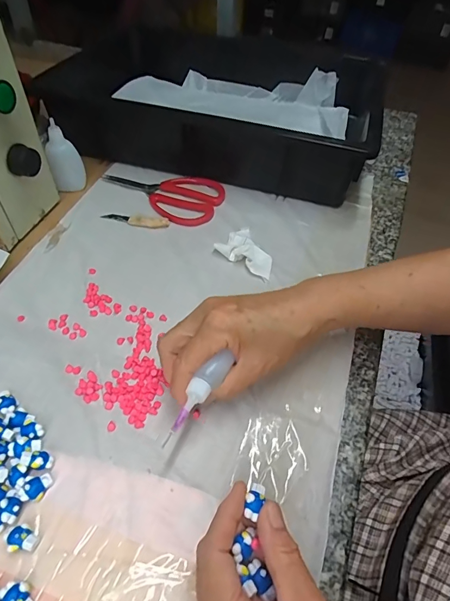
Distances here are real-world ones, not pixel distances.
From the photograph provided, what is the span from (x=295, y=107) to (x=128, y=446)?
0.629 m

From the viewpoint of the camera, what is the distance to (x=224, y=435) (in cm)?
31.4

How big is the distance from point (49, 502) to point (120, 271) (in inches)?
9.07

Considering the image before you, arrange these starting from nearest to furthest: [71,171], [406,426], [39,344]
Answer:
1. [39,344]
2. [406,426]
3. [71,171]

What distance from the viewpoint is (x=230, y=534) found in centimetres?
22.4

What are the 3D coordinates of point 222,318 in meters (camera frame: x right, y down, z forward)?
(-0.002, 0.013, 0.282)

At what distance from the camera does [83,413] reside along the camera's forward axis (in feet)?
1.051

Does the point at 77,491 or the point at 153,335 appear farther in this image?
the point at 153,335

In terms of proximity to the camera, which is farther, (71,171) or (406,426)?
(71,171)

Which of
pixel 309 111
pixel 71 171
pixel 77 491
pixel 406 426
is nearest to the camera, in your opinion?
pixel 77 491

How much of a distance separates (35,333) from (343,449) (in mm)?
296

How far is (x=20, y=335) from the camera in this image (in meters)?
0.369

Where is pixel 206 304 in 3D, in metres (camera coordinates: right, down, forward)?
(-0.014, 0.003, 0.299)

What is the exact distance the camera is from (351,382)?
0.359 meters

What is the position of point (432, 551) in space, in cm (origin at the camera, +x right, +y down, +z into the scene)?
(12.7, 15.4, 23.9)

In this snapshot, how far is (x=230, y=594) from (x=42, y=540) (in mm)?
142

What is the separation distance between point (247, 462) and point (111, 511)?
103 millimetres

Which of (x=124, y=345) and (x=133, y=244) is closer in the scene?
(x=124, y=345)

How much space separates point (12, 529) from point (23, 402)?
95 mm

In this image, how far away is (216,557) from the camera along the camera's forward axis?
0.696 ft

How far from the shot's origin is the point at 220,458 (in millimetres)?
302

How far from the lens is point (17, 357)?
352mm

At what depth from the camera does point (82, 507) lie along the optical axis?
27.6cm
